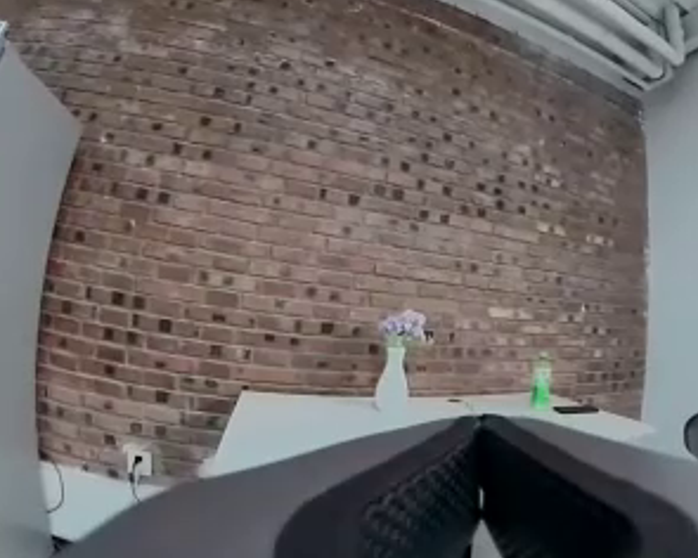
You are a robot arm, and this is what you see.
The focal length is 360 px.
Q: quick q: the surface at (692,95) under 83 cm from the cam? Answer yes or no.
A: No
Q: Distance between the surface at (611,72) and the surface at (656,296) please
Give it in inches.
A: About 55.9 in
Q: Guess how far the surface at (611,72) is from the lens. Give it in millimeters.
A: About 1503 mm
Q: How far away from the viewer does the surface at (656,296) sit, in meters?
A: About 1.464 m
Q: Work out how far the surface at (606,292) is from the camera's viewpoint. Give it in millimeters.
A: About 1467 mm
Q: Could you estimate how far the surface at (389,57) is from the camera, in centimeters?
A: About 136.8 cm
